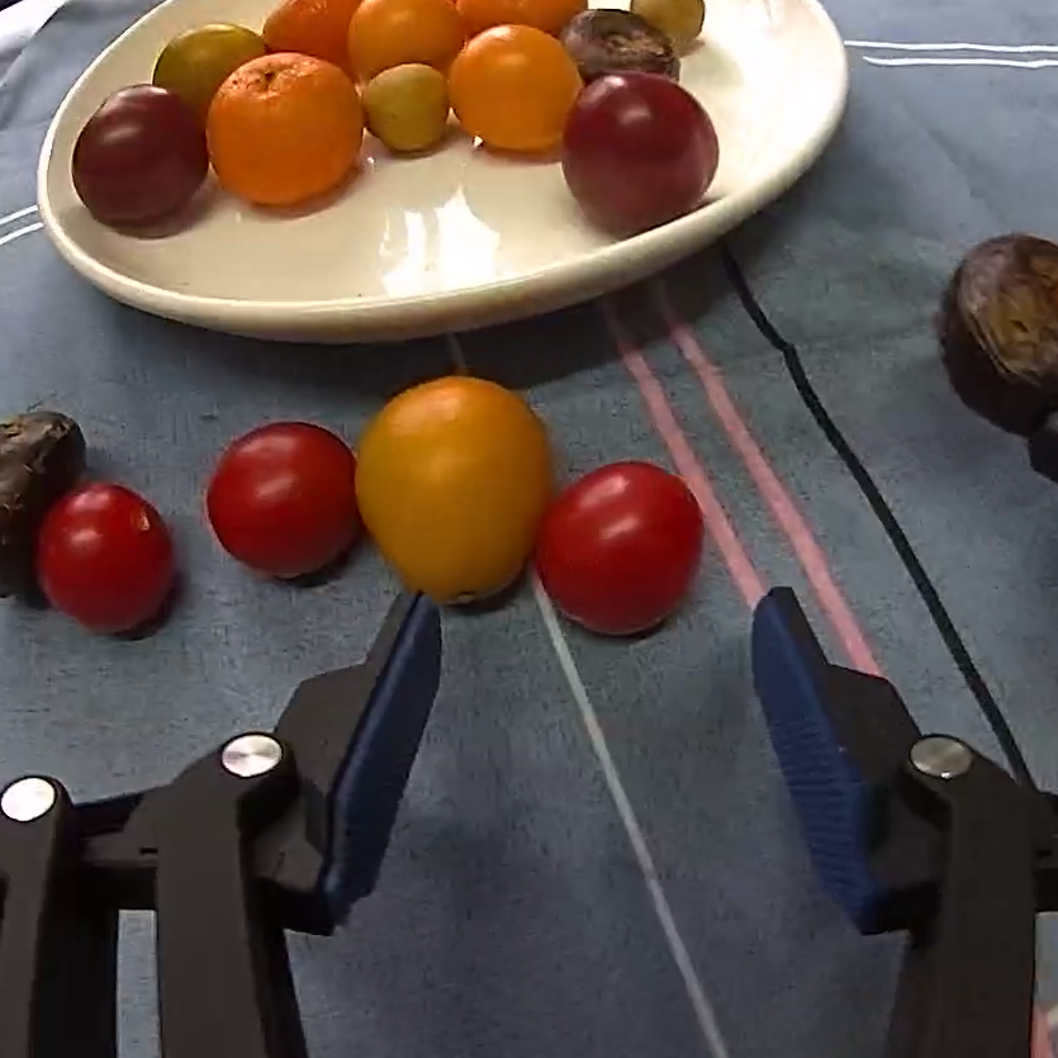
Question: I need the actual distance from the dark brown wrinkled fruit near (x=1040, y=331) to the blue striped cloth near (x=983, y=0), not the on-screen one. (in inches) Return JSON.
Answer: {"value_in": 11.6}

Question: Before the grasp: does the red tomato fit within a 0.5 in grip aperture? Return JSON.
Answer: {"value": false}

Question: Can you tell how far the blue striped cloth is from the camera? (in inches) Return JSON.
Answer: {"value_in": 12.3}

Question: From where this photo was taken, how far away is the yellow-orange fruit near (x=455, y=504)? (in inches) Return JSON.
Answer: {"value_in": 5.0}

